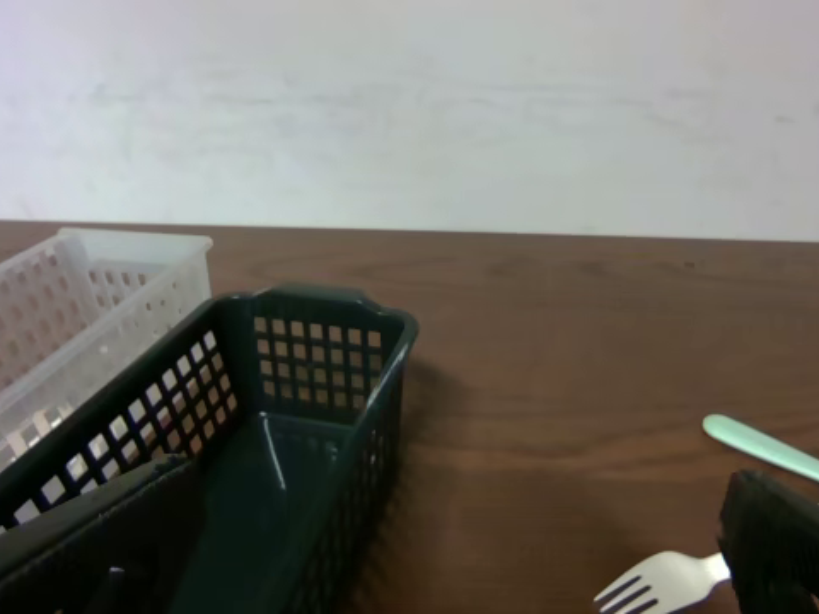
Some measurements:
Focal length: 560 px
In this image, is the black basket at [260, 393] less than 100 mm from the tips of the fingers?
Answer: Nope
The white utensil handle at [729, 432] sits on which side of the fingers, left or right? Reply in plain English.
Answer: I'm going with right.
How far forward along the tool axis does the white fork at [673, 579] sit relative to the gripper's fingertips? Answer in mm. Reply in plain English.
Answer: Something like 114 mm.
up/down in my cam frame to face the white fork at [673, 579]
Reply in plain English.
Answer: The gripper should go down.
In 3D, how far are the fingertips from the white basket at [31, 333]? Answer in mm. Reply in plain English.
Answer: The fingertips are 403 mm from the white basket at [31, 333].
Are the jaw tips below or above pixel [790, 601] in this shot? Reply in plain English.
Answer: The jaw tips appear above pixel [790, 601] in the shot.
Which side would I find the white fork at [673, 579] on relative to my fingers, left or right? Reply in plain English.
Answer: Easy: right.
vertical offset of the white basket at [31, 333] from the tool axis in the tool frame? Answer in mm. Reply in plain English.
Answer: For the arm to point straight at the white basket at [31, 333], its up/down shift in gripper coordinates is 102 mm down.
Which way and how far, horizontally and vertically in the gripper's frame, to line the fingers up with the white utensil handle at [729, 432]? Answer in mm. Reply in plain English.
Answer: The sideways and vertical offset from the gripper's axis to the white utensil handle at [729, 432] is 168 mm right and 144 mm down.
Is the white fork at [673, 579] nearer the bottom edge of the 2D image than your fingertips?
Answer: Yep.
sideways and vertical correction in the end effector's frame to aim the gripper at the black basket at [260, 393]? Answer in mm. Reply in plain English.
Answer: To line the gripper up with the black basket at [260, 393] in its own frame, it should move 125 mm left and 123 mm down.
